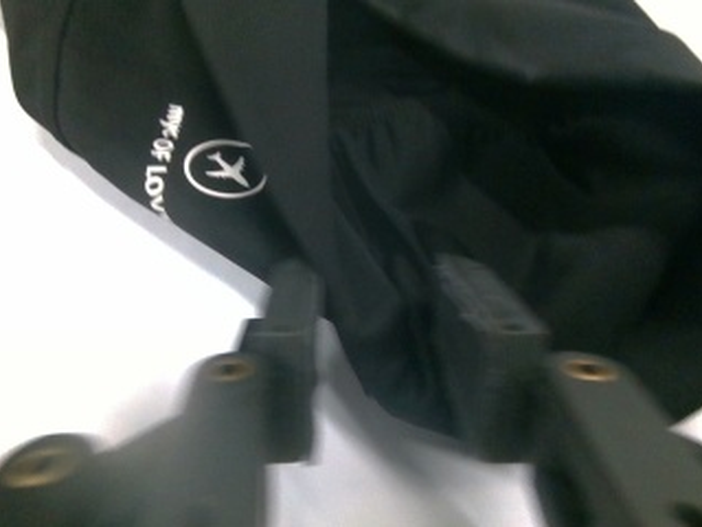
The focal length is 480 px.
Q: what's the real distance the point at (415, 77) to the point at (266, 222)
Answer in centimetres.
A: 8.0 centimetres
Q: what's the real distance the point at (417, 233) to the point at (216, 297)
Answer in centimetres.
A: 5.9 centimetres
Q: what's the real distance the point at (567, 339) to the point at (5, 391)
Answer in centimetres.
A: 14.9 centimetres
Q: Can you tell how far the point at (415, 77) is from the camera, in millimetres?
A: 165 millimetres
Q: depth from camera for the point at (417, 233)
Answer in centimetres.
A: 13.5 centimetres
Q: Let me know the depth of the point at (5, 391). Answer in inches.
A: 5.0 inches
